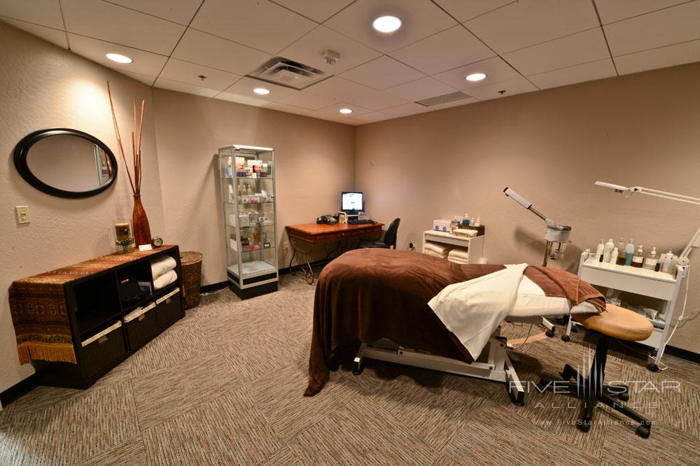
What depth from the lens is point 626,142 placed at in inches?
96.8

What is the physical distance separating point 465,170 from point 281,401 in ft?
10.7

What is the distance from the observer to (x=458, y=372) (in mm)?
2004

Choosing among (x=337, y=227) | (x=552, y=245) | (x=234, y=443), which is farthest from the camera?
(x=337, y=227)

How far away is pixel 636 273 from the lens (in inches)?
86.7

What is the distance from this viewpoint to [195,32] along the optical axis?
1774 mm

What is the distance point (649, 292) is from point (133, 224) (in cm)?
446

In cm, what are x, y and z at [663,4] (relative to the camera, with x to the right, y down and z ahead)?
(163, -119, 142)

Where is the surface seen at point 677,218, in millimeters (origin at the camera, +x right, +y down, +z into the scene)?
(2742, -120, 2293)

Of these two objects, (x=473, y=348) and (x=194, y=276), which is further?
(x=194, y=276)

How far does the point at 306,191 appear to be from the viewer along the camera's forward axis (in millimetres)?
4332

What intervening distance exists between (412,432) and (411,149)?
3.52 m

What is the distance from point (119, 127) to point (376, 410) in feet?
10.5

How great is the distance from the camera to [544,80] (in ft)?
8.42

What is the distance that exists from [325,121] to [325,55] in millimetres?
2425

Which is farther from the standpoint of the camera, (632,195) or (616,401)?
(632,195)

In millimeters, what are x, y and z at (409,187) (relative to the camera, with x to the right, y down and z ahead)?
(917, -703, 4195)

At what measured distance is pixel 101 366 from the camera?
202 cm

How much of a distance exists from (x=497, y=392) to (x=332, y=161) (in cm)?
380

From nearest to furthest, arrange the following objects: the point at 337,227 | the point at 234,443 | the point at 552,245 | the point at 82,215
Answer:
the point at 234,443 < the point at 82,215 < the point at 552,245 < the point at 337,227

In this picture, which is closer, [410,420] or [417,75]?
[410,420]

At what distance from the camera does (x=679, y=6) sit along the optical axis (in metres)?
1.43

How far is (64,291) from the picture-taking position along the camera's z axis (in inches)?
69.3
